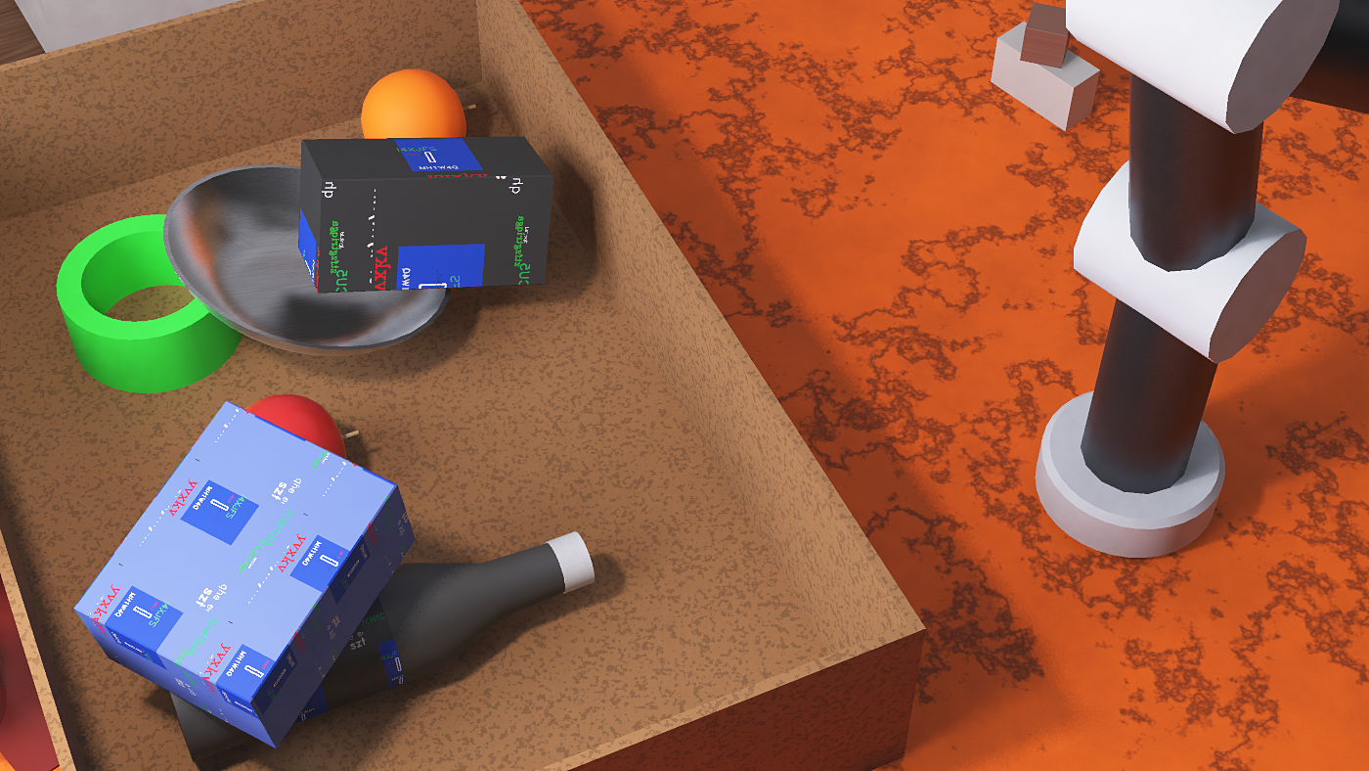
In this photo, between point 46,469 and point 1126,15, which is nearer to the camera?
point 1126,15

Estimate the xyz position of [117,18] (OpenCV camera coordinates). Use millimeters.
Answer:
(-628, -407, 2312)

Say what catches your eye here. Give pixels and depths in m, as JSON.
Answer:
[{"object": "cube", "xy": [1045, 36], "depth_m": 1.396}, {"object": "box", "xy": [248, 572], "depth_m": 1.015}]

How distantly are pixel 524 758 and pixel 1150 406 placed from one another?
0.383m

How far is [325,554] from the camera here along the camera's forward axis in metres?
1.019

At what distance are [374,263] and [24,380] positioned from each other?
0.774 ft

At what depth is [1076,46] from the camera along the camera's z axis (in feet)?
4.882

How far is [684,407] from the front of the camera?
125.3 cm

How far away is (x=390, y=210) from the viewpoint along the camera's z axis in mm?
1204

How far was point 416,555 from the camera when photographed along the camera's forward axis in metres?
1.185

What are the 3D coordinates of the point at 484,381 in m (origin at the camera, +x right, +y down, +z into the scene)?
(-0.122, -0.003, 1.271)

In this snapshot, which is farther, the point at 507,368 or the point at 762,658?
the point at 507,368

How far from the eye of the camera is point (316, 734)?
110.8 centimetres

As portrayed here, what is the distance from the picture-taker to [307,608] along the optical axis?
39.56 inches

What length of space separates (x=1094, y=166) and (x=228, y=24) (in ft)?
1.895

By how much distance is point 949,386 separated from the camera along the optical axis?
1.276 metres

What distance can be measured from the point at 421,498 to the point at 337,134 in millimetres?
322
